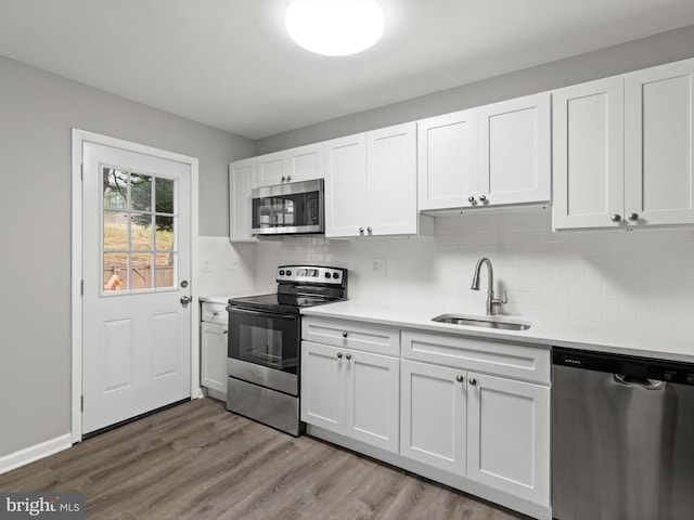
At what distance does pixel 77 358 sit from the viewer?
8.31 feet

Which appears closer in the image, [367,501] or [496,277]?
[367,501]

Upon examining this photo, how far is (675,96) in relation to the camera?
1.71 m

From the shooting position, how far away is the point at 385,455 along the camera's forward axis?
230cm

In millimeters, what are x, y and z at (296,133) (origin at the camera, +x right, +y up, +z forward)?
(-475, 1189, 3557)

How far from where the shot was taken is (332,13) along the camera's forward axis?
1.70 m

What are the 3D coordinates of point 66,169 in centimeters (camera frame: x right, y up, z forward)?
(-184, 60, 249)

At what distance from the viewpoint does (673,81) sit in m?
1.72

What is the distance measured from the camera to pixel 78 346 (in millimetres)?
2543

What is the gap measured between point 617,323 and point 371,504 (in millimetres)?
1648

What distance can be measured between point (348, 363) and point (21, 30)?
2561 millimetres

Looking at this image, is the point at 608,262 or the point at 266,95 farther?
the point at 266,95

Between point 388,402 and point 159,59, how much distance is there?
2.47 m

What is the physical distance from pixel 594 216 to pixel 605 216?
0.04 meters

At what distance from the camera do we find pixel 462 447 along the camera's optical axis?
1.98 meters

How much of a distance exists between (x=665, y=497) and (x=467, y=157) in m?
1.82

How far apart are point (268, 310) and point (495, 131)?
1894mm

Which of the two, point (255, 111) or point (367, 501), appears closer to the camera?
point (367, 501)

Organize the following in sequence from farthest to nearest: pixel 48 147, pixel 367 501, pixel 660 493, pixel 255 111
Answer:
pixel 255 111 > pixel 48 147 > pixel 367 501 > pixel 660 493

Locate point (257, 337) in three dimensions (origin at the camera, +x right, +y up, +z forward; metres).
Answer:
(-0.68, -0.59, 2.85)

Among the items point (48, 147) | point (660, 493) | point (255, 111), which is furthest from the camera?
point (255, 111)

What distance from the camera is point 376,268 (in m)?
3.03

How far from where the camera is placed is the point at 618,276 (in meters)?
2.09
